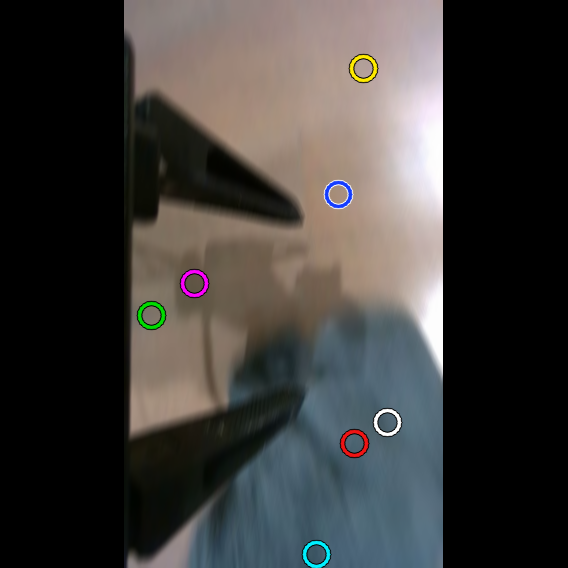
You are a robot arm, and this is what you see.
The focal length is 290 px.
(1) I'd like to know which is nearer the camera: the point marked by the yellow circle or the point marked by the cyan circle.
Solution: The point marked by the cyan circle, I think.
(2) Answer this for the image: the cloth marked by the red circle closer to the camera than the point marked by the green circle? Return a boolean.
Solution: true
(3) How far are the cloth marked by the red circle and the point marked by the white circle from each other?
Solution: 2.2 centimetres
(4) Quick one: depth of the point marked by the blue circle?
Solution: It's roughly 18.6 centimetres from the lens.
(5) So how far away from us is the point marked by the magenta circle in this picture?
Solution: Somewhere near 21.2 centimetres.
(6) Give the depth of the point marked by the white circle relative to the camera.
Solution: 15.3 centimetres, roughly.
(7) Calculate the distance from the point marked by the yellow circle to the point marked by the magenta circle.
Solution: Somewhere around 19.0 centimetres.
